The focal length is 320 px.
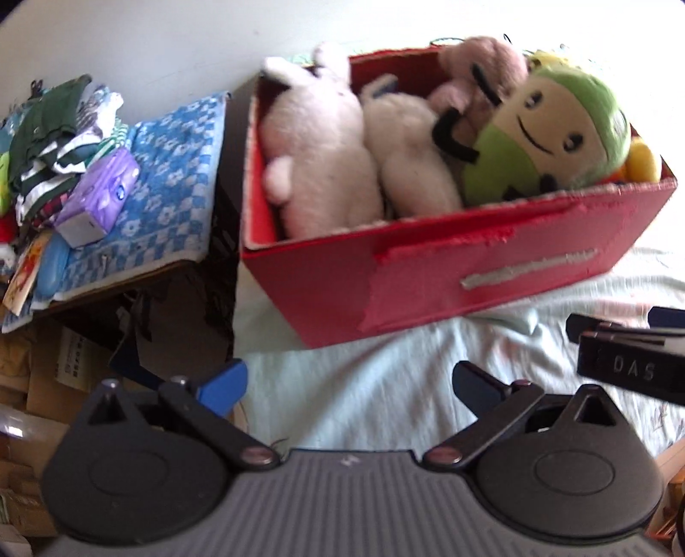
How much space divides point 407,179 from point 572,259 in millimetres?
131

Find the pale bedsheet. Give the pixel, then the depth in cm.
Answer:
(385, 386), 22.3 cm

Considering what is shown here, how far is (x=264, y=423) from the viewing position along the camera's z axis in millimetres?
218

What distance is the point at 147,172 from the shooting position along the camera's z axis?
0.432m

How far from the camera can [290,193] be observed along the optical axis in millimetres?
185

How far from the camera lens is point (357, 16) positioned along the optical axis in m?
0.478

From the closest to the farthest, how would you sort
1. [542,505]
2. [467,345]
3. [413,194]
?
[542,505] → [413,194] → [467,345]

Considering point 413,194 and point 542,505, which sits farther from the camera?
point 413,194

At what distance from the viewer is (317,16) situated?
0.468 metres

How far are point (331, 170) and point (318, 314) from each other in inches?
3.40

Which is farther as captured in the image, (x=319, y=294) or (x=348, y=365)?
(x=348, y=365)

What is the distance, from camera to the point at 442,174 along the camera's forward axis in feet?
0.597

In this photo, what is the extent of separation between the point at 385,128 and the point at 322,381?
7.34 inches

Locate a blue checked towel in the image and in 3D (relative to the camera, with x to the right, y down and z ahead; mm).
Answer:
(171, 189), at (-259, -138, 389)

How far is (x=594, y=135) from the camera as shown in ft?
0.400

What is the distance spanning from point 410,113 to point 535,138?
3.47 inches

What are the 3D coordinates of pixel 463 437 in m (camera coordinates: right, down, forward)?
(0.026, 0.036, 0.066)

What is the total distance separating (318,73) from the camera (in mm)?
195

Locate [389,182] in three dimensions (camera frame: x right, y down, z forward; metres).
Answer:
(0.024, -0.067, 0.200)
